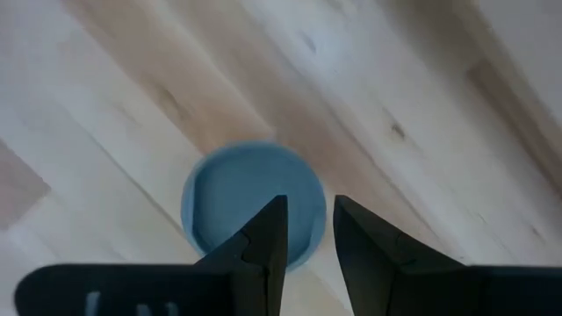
shallower of the spot at pixel (342,99) and the spot at pixel (245,260): the spot at pixel (245,260)
the spot at pixel (159,191) depth (from camera): 186 millimetres
the spot at pixel (179,147) z distance from camera: 182 millimetres
measured depth of the spot at pixel (19,110): 179 millimetres
the spot at pixel (507,178) z-depth: 184 millimetres
